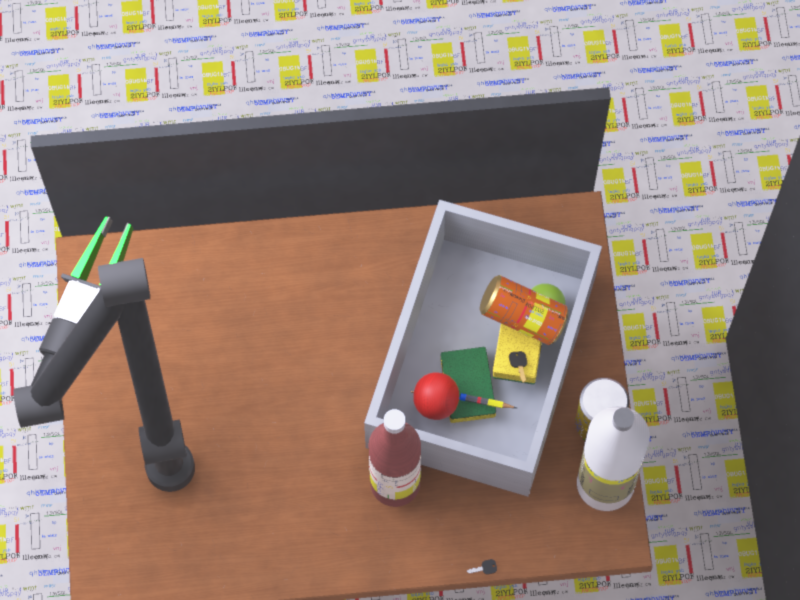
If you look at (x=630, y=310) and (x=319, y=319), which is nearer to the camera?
(x=319, y=319)

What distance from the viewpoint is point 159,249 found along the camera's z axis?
367.7 centimetres

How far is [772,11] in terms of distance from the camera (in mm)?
4707

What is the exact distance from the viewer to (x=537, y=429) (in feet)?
11.284

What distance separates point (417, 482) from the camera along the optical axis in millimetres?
3472

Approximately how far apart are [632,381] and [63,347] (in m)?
1.512

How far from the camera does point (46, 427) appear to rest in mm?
4381

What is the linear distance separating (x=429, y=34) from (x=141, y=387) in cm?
160.8

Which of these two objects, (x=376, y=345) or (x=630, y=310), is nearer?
(x=376, y=345)

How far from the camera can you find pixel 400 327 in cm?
349.9

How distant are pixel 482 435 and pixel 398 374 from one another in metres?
0.161

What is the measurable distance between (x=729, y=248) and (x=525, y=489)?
117.8 cm

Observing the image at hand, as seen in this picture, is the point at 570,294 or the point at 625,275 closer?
the point at 570,294

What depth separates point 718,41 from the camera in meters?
4.682

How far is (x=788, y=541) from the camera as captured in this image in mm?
3990

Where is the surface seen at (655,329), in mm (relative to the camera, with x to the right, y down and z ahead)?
(491, 57, 4452)

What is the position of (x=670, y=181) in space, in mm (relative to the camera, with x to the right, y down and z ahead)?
(533, -233, 4567)
